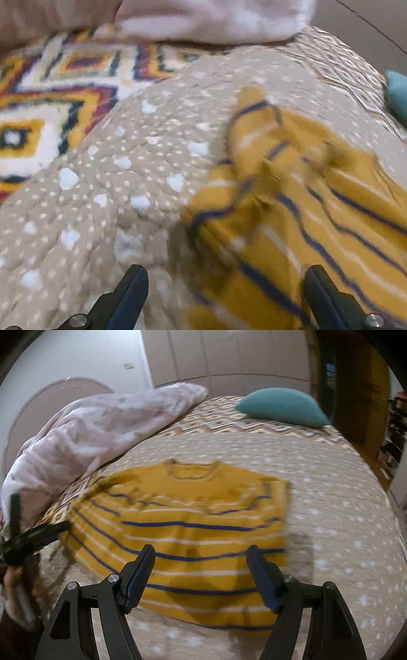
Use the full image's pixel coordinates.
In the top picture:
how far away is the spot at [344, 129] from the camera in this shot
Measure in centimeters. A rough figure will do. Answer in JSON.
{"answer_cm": 35}
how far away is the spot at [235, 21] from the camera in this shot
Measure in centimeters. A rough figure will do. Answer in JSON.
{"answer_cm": 36}
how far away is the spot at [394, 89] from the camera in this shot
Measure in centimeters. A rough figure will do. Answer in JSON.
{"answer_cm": 58}
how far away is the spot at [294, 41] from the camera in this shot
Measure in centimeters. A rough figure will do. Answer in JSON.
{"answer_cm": 67}
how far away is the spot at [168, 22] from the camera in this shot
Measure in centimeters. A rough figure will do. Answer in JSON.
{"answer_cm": 31}
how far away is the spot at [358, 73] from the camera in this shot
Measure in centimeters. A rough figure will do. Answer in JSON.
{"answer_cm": 79}
